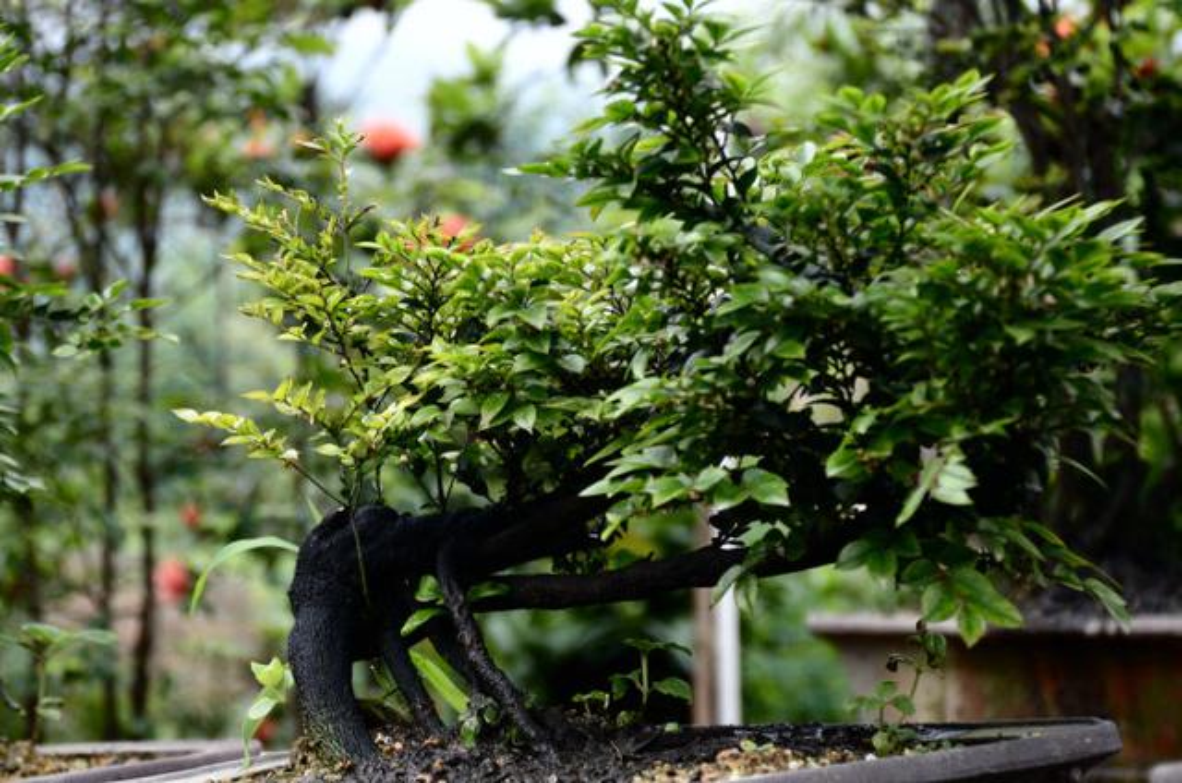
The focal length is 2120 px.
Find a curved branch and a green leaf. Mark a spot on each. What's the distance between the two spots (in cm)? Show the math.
Curved branch: pixel (643, 578), depth ≈ 102.7 cm
Green leaf: pixel (231, 554), depth ≈ 106.5 cm
Gap in the image plane ≈ 20.7 cm
Depth gap = 106.5 - 102.7 = 3.8 cm
Straight-line distance = √(gap in the image plane² + depth gap²) = √(20.7² + 3.8²) = 21.0 cm
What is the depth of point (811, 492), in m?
0.967
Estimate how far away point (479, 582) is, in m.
1.071
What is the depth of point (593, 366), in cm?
102.1
